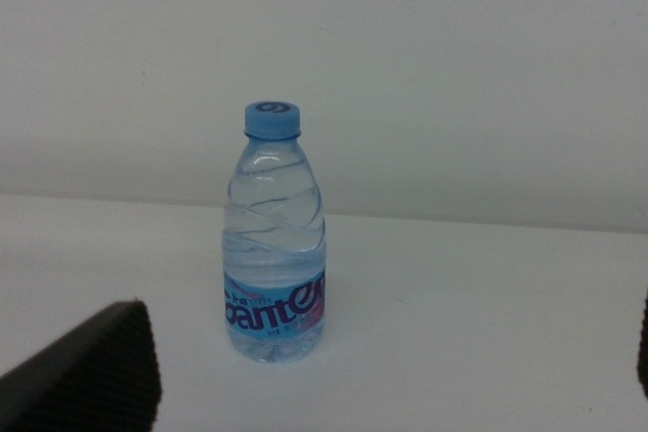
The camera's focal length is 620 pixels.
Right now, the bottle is 25 cm from the gripper tips.
